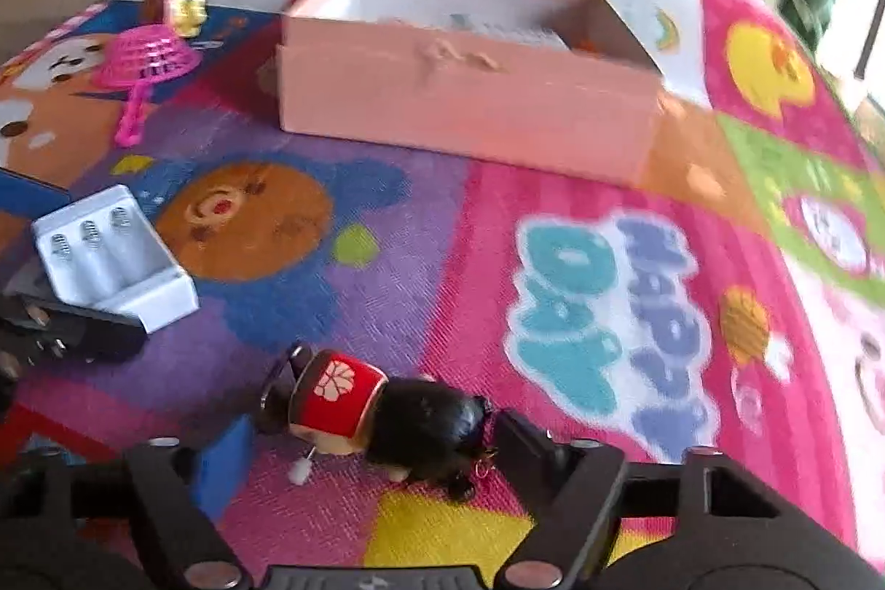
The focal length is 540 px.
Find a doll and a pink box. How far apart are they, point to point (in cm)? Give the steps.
Doll: at (416, 427), depth ≈ 12.8 cm
Pink box: at (379, 62), depth ≈ 25.4 cm
Gap across the image ≈ 14.6 cm
Depth gap = 25.4 − 12.8 = 12.6 cm
Distance = √(gap across the image² + depth gap²) = √(14.6² + 12.6²) = 19.3 cm
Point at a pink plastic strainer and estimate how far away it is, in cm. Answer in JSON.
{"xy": [145, 55], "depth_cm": 32.6}
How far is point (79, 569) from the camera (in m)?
0.052
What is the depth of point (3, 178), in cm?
19.5
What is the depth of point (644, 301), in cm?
21.3
